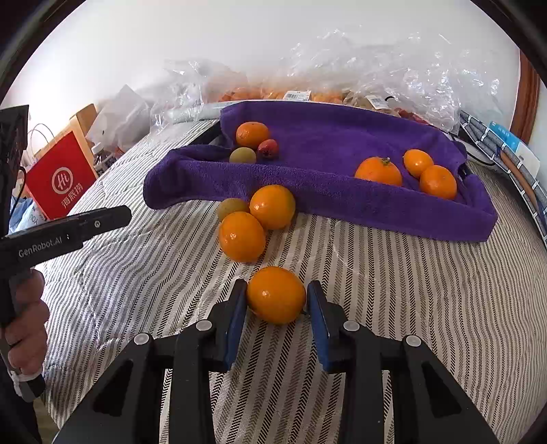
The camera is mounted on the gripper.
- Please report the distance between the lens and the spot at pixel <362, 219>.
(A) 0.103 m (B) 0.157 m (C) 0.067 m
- (B)
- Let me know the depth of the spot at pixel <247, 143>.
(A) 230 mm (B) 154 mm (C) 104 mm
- (A)
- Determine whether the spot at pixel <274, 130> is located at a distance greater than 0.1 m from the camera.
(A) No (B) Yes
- (B)
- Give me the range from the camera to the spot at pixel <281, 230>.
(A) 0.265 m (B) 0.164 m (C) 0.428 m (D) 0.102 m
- (B)
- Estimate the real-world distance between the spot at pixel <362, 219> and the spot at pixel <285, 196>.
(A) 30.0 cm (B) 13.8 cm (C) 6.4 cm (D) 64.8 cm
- (C)
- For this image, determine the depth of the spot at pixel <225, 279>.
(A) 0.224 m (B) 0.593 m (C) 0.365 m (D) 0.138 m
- (D)
